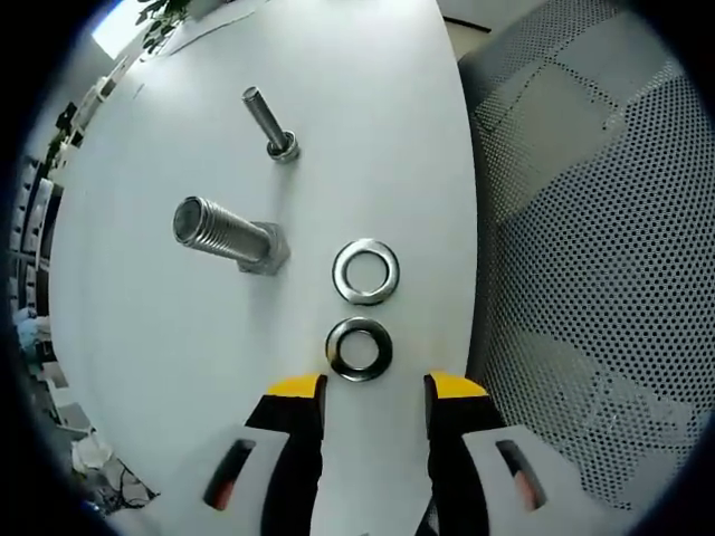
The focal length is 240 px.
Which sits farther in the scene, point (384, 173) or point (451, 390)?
point (384, 173)

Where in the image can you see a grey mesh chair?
(593,257)

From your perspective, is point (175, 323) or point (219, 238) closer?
point (219, 238)

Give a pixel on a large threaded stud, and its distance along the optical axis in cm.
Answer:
(228,233), 8.0 cm

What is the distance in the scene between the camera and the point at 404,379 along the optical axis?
123 mm

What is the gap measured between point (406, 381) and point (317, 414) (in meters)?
0.063

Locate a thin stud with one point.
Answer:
(268,123)

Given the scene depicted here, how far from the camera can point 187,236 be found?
0.063 meters

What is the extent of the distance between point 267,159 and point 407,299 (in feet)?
0.422

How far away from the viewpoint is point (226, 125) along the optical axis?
0.464 feet

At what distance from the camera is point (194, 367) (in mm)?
124

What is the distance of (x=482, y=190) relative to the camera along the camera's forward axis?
0.494 feet

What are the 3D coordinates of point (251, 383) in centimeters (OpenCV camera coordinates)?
(-7.6, 7.1, 12.3)

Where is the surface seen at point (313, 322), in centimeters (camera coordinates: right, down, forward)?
(-3.3, 2.8, 12.6)

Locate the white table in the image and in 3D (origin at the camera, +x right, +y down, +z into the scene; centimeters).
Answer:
[201, 357], at (-11.9, 6.0, 12.5)

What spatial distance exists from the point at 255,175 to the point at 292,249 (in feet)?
0.200

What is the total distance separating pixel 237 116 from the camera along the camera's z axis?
142mm

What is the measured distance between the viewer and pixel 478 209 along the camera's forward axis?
149 mm

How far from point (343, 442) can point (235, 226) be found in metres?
0.136

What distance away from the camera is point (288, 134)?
122 millimetres

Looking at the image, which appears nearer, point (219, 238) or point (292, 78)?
point (219, 238)
